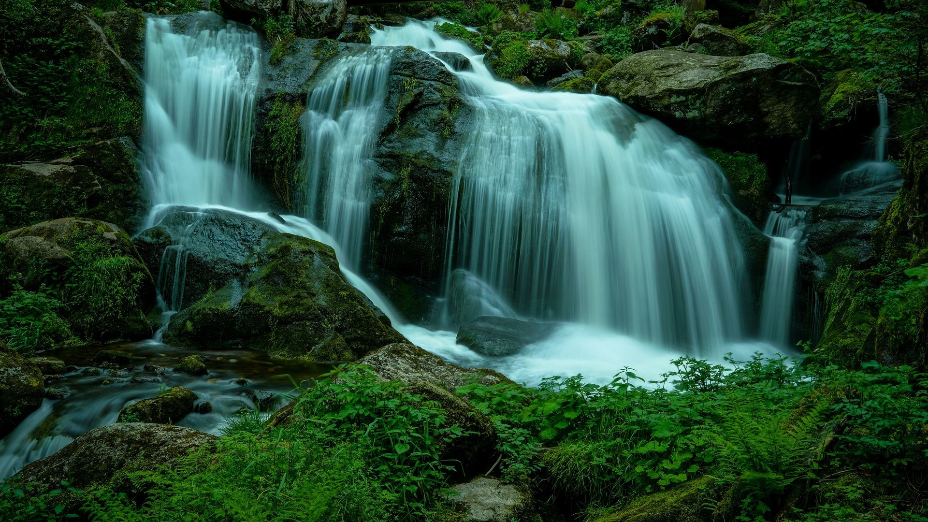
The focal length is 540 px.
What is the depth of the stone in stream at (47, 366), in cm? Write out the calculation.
Opposite edges: (32, 362), (64, 362)
Actual size ≈ 32.6 cm
Size in the image = 64 - 32 = 32 px
Distance = focal length * actual size / size in the image = 540 * 32.6 / 32 = 550.1 cm
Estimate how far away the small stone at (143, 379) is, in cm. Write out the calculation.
Opposite edges: (130, 379), (161, 379)
Actual size ≈ 32.1 cm
Size in the image = 161 - 130 = 31 px
Distance = focal length * actual size / size in the image = 540 * 32.1 / 31 = 559.2 cm
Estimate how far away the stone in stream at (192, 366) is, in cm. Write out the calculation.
Opposite edges: (173, 369), (207, 369)
Actual size ≈ 37.5 cm
Size in the image = 207 - 173 = 34 px
Distance = focal length * actual size / size in the image = 540 * 37.5 / 34 = 595.6 cm
